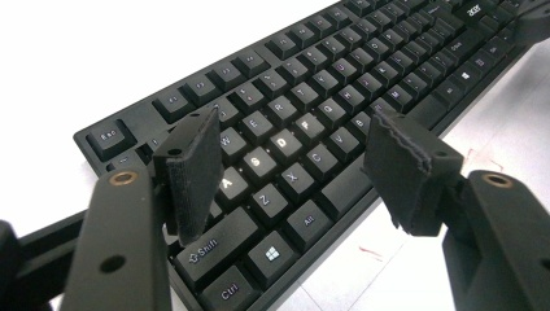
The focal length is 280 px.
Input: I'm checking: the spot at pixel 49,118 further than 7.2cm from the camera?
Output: Yes
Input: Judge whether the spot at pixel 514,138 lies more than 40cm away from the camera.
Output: No
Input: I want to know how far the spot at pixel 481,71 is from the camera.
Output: I'd say 20.5cm.
